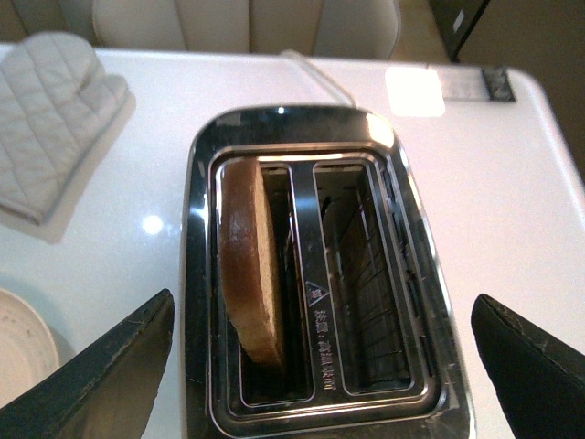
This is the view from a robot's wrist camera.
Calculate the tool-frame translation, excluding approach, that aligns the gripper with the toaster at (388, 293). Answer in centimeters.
It's 5.2 cm to the right and 8.1 cm down.
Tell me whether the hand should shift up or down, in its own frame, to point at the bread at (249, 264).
In the gripper's frame, the vertical direction toward the bread at (249, 264) is down.
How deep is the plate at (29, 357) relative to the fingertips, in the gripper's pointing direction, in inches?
Around 6.1 in forward.
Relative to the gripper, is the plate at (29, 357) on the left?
yes
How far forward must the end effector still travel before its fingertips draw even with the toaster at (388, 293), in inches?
Roughly 3.9 in ahead of the tips.
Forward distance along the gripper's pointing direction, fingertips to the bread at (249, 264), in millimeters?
56 mm from the fingertips.
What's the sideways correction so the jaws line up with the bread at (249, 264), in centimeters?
That's 2.8 cm to the left.
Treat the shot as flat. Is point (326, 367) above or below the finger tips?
Point (326, 367) appears below the finger tips in the shot.
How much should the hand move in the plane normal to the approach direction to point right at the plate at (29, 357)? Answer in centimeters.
In gripper coordinates, pointing the fingers straight at the plate at (29, 357) calls for a shift of 25.6 cm to the left and 20.9 cm down.
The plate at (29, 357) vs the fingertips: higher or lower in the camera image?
The plate at (29, 357) is lower in the camera image.
